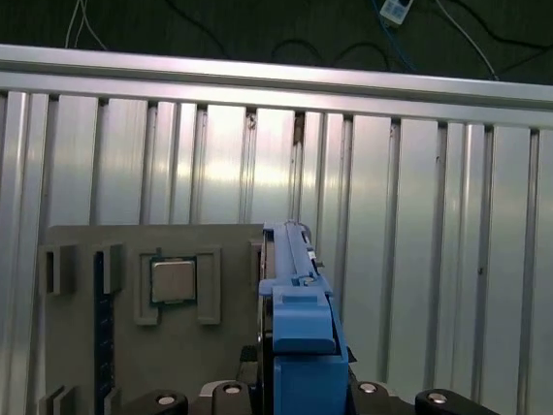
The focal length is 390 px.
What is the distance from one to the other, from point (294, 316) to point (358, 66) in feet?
3.926

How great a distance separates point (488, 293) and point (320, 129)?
0.642 ft

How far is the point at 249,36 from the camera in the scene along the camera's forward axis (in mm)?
1171

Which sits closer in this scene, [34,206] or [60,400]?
[60,400]

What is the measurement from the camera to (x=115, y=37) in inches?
45.46

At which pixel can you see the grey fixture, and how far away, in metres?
[204,357], 0.293 metres

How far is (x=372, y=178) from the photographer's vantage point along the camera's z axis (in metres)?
0.320

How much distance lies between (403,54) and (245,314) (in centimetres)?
113.8

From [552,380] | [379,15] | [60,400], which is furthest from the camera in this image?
[379,15]

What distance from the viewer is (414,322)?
317 mm

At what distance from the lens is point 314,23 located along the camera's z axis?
3.879 ft

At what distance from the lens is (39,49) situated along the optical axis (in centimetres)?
30.4

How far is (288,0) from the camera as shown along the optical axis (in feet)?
3.867

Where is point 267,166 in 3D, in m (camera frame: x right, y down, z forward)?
(-0.008, -0.033, 0.315)

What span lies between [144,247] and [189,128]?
10.2 cm

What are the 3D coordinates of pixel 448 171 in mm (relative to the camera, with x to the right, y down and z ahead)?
(144, -30, 324)

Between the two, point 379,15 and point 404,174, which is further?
point 379,15

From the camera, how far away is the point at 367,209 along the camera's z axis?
1.045ft
